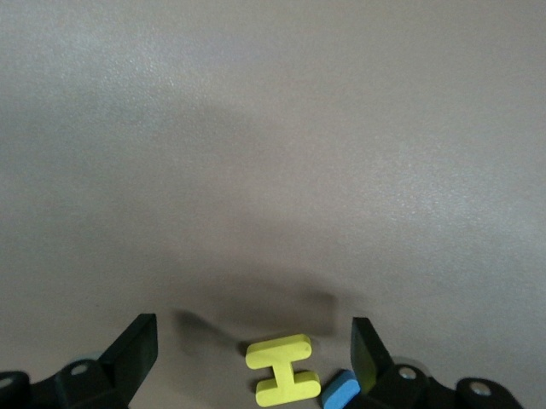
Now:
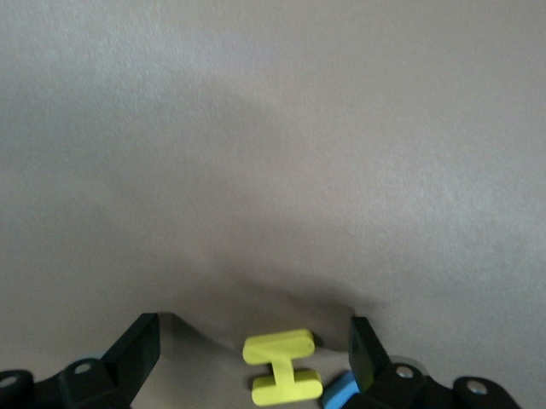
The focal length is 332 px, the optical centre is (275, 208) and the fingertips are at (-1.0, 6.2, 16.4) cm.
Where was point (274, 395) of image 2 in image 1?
[276, 396]
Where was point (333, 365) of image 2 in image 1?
[331, 364]
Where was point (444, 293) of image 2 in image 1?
[428, 294]
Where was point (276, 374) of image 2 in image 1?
[277, 377]
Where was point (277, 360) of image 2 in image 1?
[277, 363]
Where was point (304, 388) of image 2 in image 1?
[303, 389]
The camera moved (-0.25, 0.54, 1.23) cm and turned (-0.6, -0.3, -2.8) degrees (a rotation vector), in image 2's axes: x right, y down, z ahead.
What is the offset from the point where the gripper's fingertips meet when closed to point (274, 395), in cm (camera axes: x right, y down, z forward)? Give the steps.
Same point in image 1: (276, 396)
Lens distortion: small
Corrected for the turn = (276, 396) rotated by (0.6, 0.3, 2.8) degrees = (269, 391)
Disparity in x = 269 - 274 = -5 px, too small to triangulate
Depth ≈ 14.6 cm
Right of the camera ≈ -0.1 cm
Down from the camera ≈ 8.4 cm
From the fingertips = (right, down, depth) - fingertips = (-0.1, 8.4, 14.6) - (-1.0, 6.2, 16.4) = (0.9, 2.2, -1.8) cm
Would the fingertips close on that exact spot? no
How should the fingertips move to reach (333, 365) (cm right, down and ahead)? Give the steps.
Same point in image 1: (331, 364)
Lens distortion: small
Corrected for the turn = (331, 364) rotated by (0.6, 0.3, 2.8) degrees = (325, 362)
Disparity in x = 325 - 333 = -8 px, too small to triangulate
Depth ≈ 15.1 cm
Right of the camera ≈ 2.7 cm
Down from the camera ≈ 7.3 cm
From the fingertips = (right, down, depth) - fingertips = (2.7, 7.3, 15.1) - (-1.0, 6.2, 16.4) = (3.7, 1.1, -1.3) cm
Would the fingertips close on that exact spot? maybe
